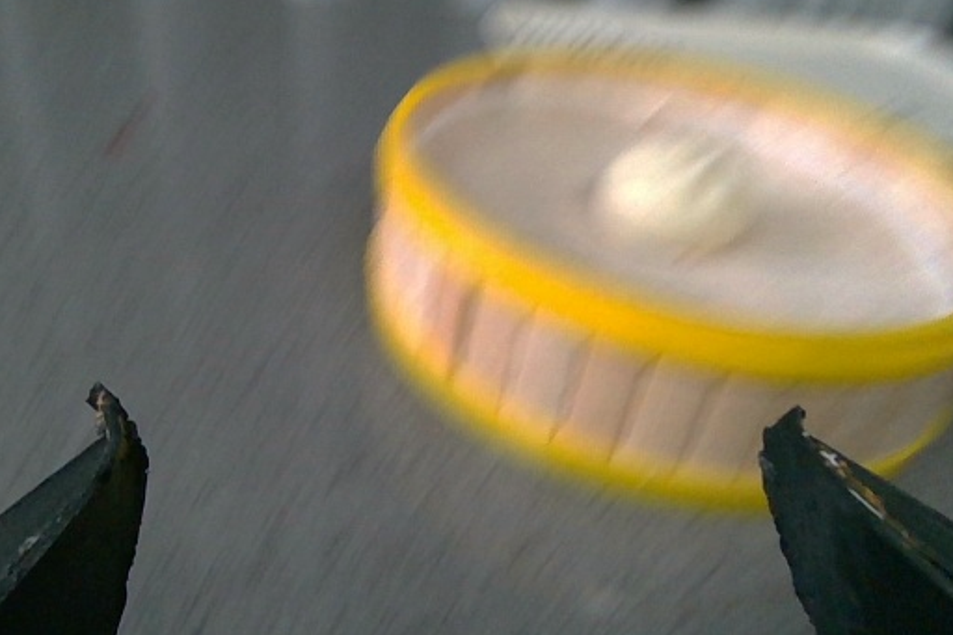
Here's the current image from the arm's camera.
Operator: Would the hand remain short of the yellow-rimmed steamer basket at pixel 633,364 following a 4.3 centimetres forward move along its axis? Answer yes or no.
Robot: yes
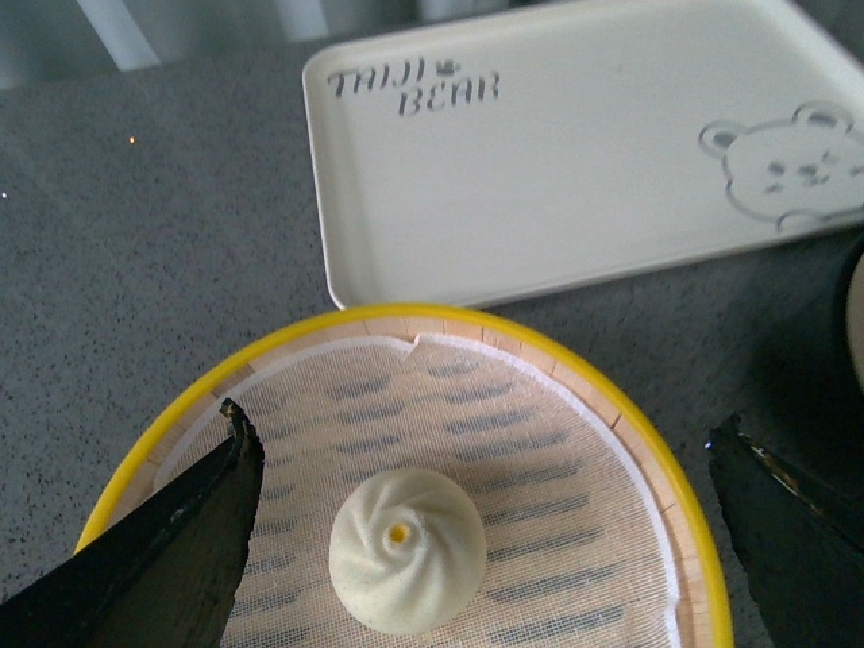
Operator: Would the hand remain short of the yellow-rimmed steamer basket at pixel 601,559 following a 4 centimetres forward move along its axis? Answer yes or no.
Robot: yes
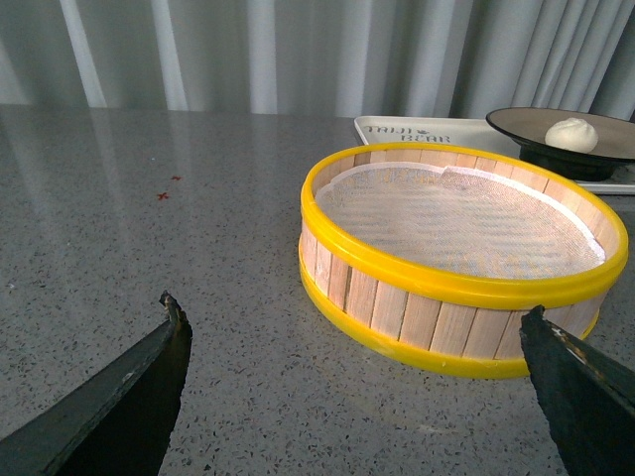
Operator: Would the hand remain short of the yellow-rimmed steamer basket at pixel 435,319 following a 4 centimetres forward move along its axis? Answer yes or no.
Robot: yes
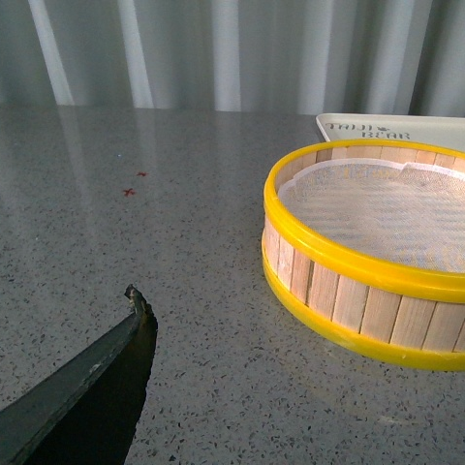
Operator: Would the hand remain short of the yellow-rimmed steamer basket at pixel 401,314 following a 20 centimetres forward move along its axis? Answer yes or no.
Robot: no
